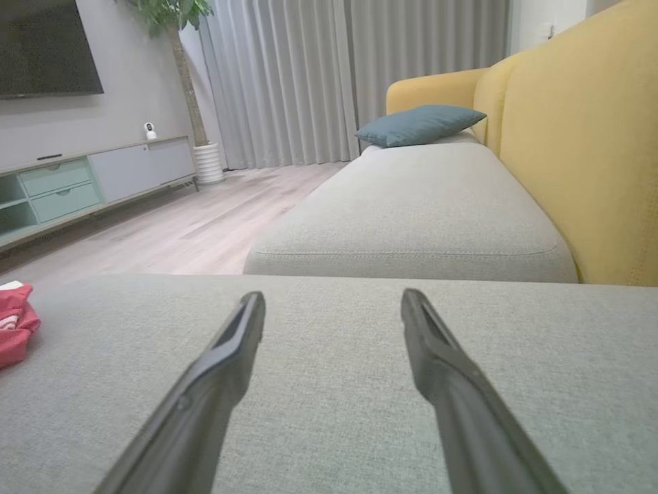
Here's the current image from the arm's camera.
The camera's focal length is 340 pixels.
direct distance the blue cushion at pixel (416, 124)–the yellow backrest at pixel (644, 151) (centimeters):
125.3
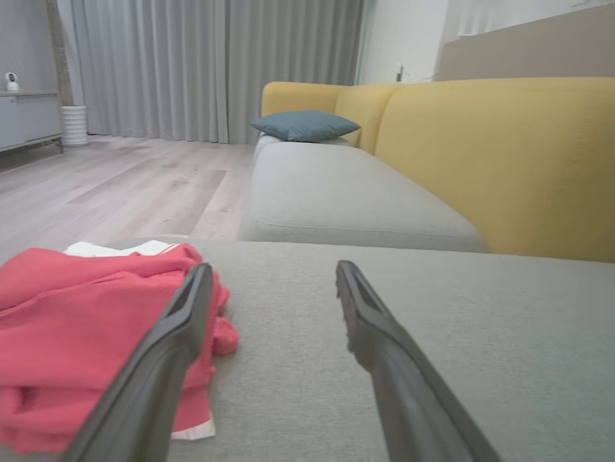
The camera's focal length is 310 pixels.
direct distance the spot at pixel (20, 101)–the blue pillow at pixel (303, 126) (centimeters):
203.2
